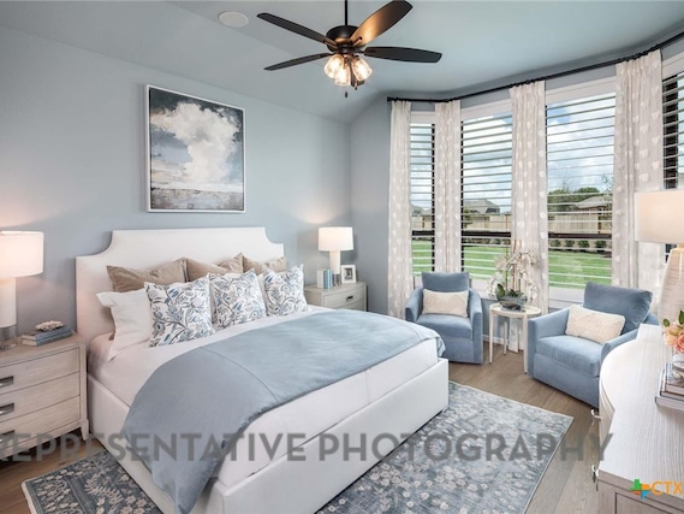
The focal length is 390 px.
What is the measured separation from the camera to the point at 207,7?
2.84m

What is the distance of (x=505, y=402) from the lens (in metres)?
3.06

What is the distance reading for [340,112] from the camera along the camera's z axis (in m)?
4.90

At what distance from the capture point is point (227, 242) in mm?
3780

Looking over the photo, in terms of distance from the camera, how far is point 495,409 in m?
2.94

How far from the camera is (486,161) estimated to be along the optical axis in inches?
176

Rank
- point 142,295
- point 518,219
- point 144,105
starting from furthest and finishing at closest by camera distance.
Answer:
point 518,219, point 144,105, point 142,295

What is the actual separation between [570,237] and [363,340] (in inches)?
107

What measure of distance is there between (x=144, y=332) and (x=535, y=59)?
4.22 m

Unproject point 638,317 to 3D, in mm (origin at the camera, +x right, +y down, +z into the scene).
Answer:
(2397, 485, 3083)

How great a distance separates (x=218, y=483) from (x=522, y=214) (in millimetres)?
3816

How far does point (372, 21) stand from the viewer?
78.2 inches

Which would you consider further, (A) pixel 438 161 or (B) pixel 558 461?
(A) pixel 438 161

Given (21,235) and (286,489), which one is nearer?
(286,489)

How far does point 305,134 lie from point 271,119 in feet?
1.74

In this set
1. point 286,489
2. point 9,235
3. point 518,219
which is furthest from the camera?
point 518,219

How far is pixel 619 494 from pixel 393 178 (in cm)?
415

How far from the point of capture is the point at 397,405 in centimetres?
240

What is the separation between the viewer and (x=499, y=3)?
2806 millimetres

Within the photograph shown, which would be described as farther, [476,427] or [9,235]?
[476,427]

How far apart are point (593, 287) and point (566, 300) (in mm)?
578

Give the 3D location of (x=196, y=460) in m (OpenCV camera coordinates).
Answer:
(-0.60, 0.84, 1.60)

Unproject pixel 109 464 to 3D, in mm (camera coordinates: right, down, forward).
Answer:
(-1402, 1250, 2356)
